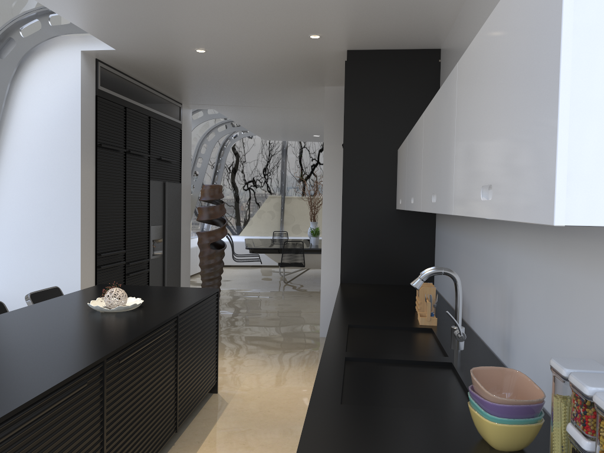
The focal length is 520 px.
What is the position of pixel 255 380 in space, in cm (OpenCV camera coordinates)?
(-41, 135, 457)

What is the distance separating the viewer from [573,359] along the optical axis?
131cm

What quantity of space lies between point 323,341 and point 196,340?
2.51m

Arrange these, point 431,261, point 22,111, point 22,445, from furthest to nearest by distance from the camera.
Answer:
point 22,111, point 431,261, point 22,445

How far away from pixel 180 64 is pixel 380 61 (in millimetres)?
1984

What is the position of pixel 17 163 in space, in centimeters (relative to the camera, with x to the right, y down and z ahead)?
(-265, -59, 487)

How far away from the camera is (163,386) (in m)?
3.08

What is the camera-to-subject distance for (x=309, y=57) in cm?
483

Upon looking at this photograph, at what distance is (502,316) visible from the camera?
2.38 m

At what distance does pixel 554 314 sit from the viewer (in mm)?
1755

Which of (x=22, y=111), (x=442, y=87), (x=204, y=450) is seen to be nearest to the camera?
(x=442, y=87)

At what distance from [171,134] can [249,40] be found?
2864mm

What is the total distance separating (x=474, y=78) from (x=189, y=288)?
3.16 m

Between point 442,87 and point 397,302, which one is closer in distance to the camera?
point 442,87

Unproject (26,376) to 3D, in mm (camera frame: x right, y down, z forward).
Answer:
(-1074, 585, 2038)

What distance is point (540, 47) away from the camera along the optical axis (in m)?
0.94

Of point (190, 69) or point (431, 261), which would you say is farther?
point (190, 69)

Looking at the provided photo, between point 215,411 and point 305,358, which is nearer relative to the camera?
point 215,411

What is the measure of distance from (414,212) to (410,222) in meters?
0.09

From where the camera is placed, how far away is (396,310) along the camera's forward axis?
136 inches

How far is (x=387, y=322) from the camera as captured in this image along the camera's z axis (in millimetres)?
3107

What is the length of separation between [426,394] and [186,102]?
6.04 metres

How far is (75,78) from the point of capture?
476cm
